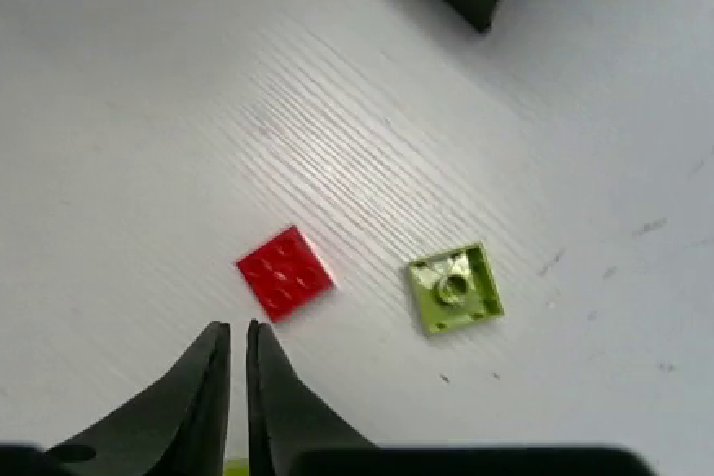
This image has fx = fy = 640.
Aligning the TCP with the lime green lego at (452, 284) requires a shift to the right.
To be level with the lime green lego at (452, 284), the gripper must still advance 0.085 meters.
